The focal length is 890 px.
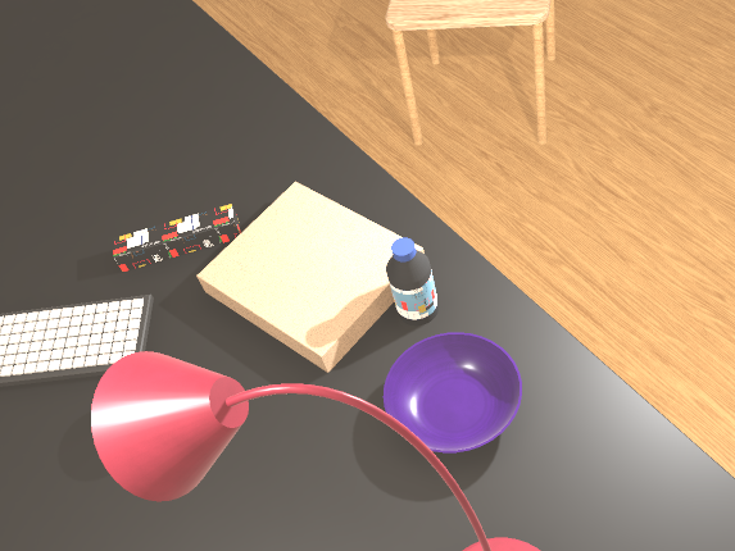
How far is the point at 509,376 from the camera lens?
1.114 metres

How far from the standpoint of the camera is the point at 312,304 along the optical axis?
4.024 feet

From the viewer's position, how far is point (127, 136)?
1596 mm

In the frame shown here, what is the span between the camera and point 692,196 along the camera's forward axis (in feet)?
8.058

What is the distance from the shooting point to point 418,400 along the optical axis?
3.751ft

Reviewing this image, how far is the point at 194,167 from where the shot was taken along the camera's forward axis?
1.511 m

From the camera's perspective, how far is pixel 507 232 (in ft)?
8.211

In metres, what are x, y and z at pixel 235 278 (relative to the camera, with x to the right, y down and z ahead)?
(-0.191, 0.005, 1.283)

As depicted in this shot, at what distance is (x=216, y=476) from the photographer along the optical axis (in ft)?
3.728

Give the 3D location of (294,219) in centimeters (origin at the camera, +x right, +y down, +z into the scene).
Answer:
(-10.9, -8.3, 133.2)

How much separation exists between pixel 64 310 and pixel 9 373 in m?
0.123

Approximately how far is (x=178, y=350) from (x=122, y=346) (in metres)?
0.082

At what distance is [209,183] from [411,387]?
1.796 feet

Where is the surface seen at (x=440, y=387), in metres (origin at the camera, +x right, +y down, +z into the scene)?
(0.095, 0.146, 1.150)

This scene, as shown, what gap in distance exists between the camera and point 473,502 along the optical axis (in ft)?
3.437
